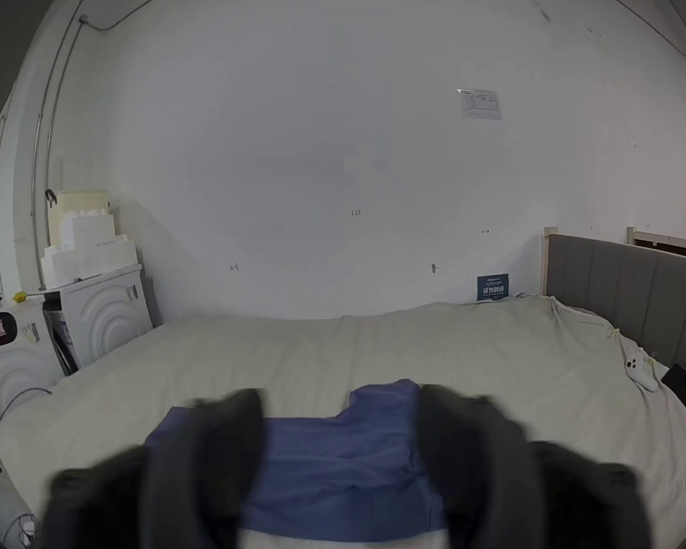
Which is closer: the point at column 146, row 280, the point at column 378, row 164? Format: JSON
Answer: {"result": "point at column 378, row 164"}
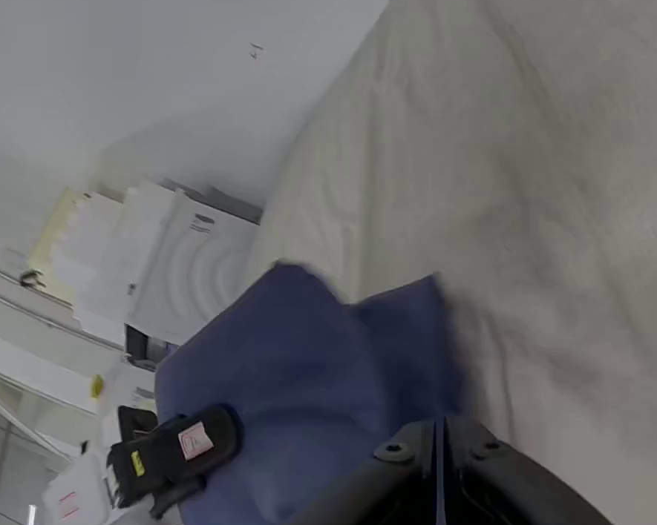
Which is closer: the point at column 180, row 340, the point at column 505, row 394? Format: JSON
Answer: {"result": "point at column 505, row 394"}
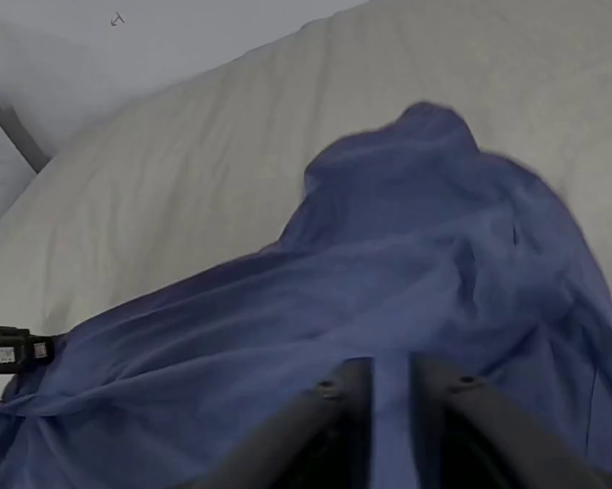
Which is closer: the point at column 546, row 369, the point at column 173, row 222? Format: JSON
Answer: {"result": "point at column 546, row 369"}
